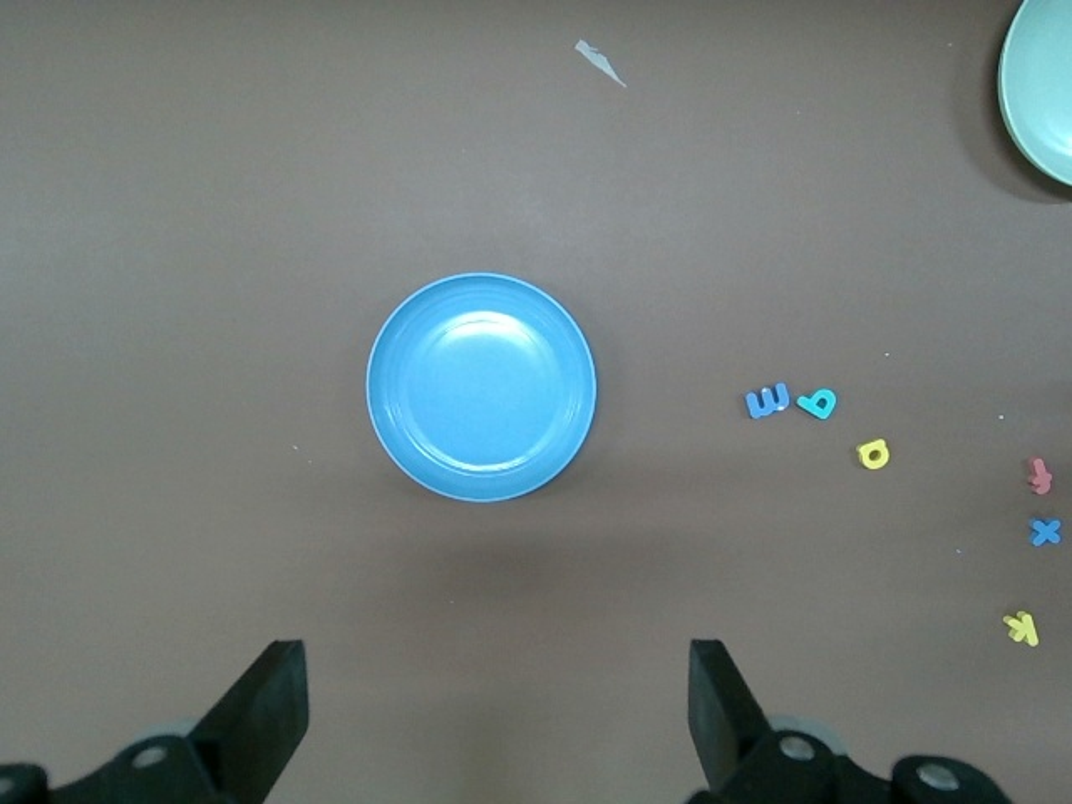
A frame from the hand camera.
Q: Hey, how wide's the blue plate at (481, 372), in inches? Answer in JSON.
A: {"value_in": 7.7}
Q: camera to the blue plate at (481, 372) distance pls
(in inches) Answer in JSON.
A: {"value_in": 22.5}
